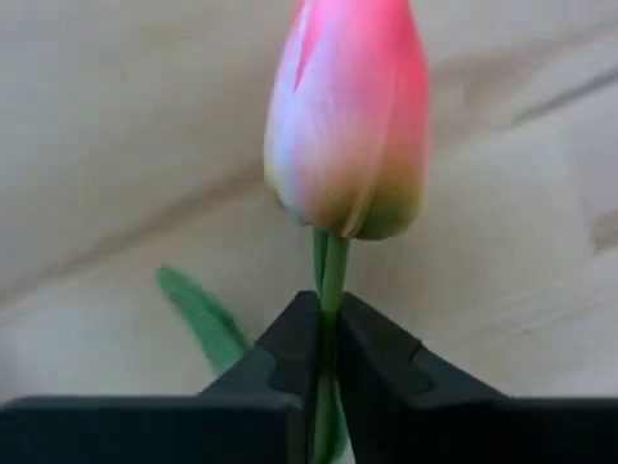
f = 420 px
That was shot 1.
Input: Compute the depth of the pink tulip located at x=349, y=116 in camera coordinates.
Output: 3.0 in
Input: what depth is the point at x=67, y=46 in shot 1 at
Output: 3.9 in
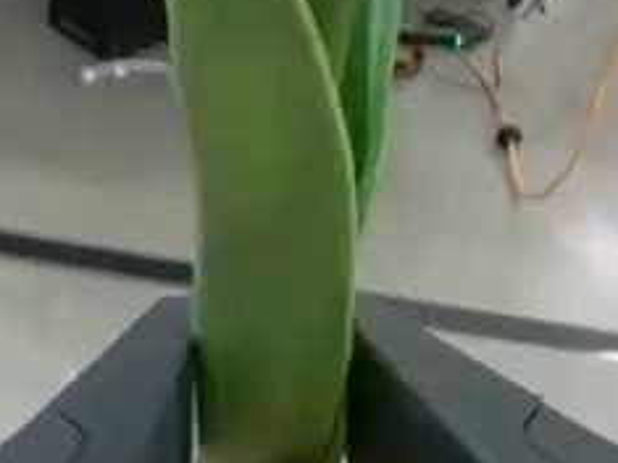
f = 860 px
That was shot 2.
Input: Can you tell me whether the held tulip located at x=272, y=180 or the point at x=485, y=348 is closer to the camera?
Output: the held tulip located at x=272, y=180
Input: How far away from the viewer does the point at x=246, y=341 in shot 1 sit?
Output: 4.7 in
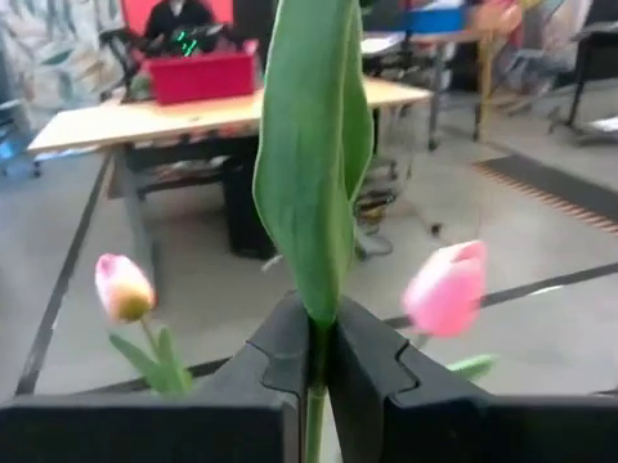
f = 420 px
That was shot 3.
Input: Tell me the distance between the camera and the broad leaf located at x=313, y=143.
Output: 2.8 in
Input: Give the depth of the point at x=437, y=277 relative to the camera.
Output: 7.6 in
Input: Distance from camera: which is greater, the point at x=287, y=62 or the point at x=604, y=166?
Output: the point at x=604, y=166
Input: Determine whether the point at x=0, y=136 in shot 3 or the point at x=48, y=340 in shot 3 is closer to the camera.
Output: the point at x=48, y=340 in shot 3
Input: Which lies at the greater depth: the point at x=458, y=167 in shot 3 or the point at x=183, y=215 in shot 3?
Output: the point at x=458, y=167 in shot 3
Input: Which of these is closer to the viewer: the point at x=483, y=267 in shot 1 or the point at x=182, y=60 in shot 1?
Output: the point at x=182, y=60 in shot 1
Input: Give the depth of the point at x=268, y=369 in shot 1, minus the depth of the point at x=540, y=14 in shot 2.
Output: -114.4 in
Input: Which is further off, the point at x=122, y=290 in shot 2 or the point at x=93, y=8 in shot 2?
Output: the point at x=93, y=8 in shot 2
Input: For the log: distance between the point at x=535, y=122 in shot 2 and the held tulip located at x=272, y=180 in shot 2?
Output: 95.5 in
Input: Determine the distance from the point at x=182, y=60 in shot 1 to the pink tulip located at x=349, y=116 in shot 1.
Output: 2.1 in
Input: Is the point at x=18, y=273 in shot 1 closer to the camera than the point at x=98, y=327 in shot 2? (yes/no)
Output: yes
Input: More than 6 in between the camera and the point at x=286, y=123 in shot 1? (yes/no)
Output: no
